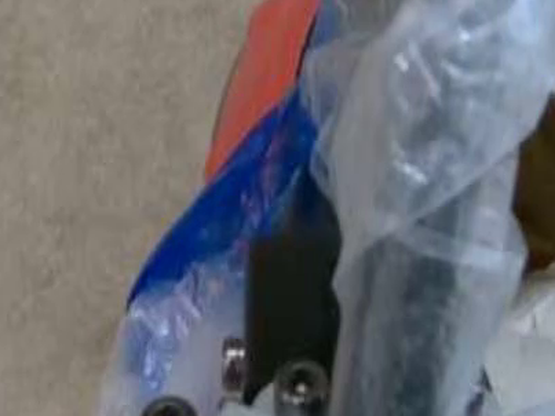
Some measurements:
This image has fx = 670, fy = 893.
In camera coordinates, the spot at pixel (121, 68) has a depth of 50 centimetres.
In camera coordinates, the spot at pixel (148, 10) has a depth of 52 centimetres.
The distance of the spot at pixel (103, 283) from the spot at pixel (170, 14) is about 16 centimetres.
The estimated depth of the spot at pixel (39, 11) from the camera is 51 centimetres.
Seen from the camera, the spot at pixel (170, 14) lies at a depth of 52 centimetres.
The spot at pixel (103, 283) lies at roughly 47 centimetres from the camera.
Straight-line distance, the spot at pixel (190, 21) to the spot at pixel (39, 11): 11 centimetres.
